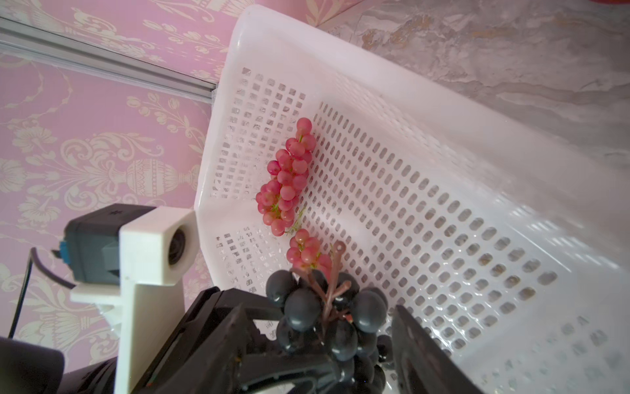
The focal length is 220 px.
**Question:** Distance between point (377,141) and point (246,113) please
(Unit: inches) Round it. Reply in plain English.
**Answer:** The segment joining point (377,141) and point (246,113) has a length of 6 inches.

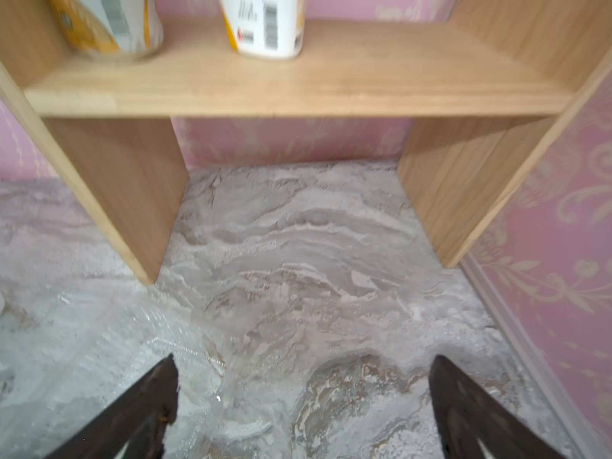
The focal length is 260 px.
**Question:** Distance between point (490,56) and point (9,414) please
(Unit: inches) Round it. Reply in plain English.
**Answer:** The segment joining point (490,56) and point (9,414) has a length of 21 inches.

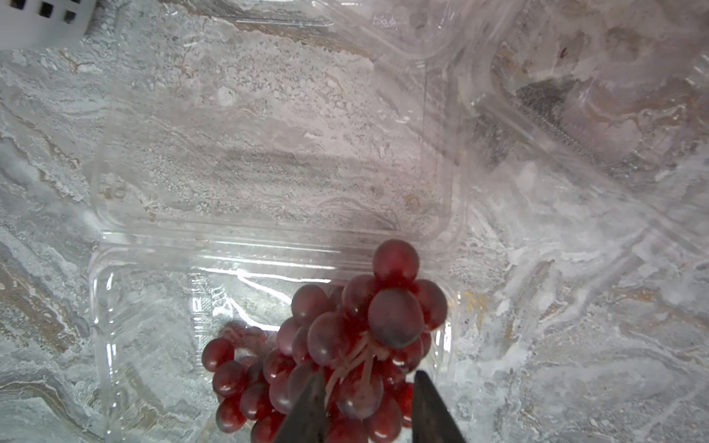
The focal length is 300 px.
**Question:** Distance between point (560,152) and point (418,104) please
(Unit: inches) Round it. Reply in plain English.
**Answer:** The segment joining point (560,152) and point (418,104) has a length of 3 inches.

